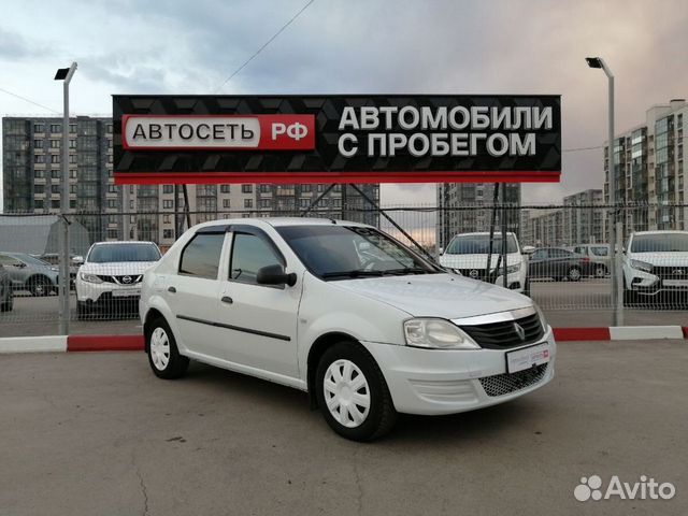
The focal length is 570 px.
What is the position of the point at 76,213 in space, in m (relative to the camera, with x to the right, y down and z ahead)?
(-3.91, -0.65, 8.35)

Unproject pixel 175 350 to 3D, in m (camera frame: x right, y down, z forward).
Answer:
(-1.72, 0.95, 5.83)

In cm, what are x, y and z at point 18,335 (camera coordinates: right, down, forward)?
(-501, 120, 878)

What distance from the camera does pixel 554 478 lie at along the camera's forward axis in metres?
3.35

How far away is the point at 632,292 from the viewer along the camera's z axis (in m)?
9.95

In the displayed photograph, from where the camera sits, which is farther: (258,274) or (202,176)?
(202,176)

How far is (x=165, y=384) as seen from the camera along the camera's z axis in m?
5.84

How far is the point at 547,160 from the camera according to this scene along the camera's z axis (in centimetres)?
1127

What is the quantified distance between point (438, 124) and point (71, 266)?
709 centimetres

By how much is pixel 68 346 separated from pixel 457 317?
621 centimetres

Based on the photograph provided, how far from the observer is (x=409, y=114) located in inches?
435

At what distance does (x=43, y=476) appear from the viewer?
3.51 m

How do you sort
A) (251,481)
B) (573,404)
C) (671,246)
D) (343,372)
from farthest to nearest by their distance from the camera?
1. (671,246)
2. (573,404)
3. (343,372)
4. (251,481)

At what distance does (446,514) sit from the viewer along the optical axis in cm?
295

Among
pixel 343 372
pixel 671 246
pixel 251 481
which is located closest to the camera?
pixel 251 481

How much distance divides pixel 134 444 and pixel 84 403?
1.40 meters

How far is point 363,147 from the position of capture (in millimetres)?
11086

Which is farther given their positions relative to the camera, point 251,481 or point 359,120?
point 359,120

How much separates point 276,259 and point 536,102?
8271mm

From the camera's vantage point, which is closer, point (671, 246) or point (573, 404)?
point (573, 404)

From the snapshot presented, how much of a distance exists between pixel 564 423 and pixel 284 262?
252cm

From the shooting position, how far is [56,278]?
10219mm

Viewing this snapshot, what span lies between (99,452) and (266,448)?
1.14 m
